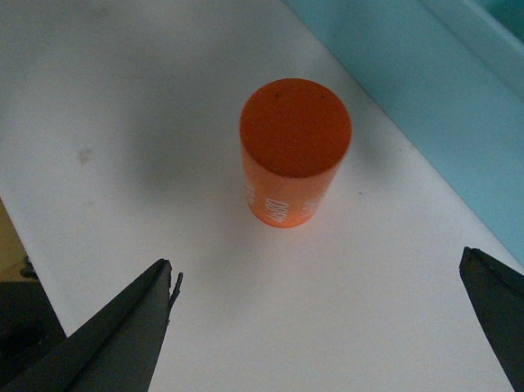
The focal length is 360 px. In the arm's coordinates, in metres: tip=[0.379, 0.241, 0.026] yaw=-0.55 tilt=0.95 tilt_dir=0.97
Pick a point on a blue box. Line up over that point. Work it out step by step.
Blue box: pixel (459, 84)
Going straight down, the gripper lands at: (272, 303)
Error right in the image ≈ 0.077 m
Error up in the image ≈ 0.086 m
Image right, in the arm's axes = (cos(yaw), sin(yaw)) = (cos(-0.55), sin(-0.55)) = (0.853, -0.523)
Image up, in the arm's axes = (-sin(yaw), cos(yaw)) = (0.523, 0.853)
Move = error right × image right + error up × image up = 0.077 × (0.853, -0.523) + 0.086 × (0.523, 0.853) = (0.111, 0.033) m
Goal = tip + move = (0.379, 0.241) + (0.111, 0.033) = (0.490, 0.274) m
Distance to move = √(0.111² + 0.033²) = 0.116 m
Already lined up (within 0.02 m)? 0.116 ≥ 0.02, so no
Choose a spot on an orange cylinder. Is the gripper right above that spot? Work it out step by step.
Orange cylinder: pixel (295, 130)
Going straight down, the gripper lands at: (272, 303)
Error right in the image ≈ 0.003 m
Error up in the image ≈ 0.057 m
Image right, in the arm's axes = (cos(yaw), sin(yaw)) = (cos(-0.55), sin(-0.55)) = (0.853, -0.523)
Image up, in the arm's axes = (-sin(yaw), cos(yaw)) = (0.523, 0.853)
Move = error right × image right + error up × image up = 0.003 × (0.853, -0.523) + 0.057 × (0.523, 0.853) = (0.032, 0.047) m
Goal = tip + move = (0.379, 0.241) + (0.032, 0.047) = (0.411, 0.288) m
Distance to move = √(0.032² + 0.047²) = 0.057 m
Lined up (within 0.02 m)? 0.057 ≥ 0.02, so no
